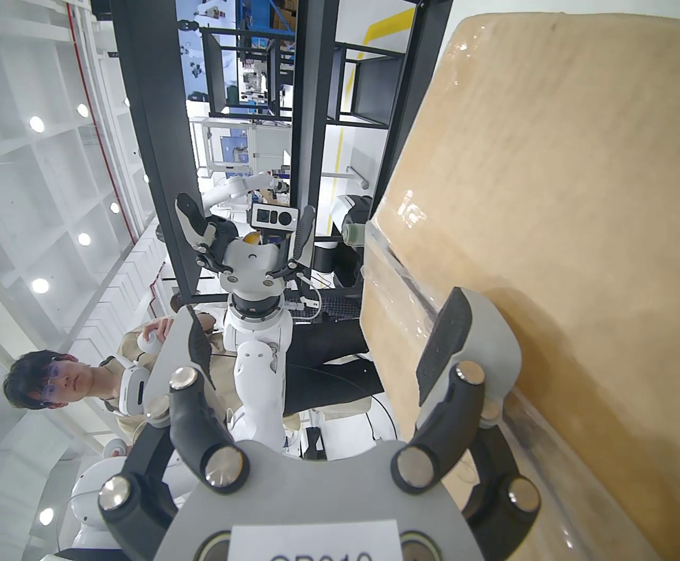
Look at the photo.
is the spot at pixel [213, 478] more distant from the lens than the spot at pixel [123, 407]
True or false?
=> false
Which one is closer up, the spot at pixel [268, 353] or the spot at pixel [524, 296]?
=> spot at pixel [524, 296]
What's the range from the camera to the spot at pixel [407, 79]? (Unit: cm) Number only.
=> 71.0
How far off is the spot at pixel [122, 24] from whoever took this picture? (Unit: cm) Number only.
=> 35.9
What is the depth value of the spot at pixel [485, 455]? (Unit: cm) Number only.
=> 6.9
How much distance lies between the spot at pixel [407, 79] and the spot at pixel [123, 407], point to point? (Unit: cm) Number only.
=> 126.5
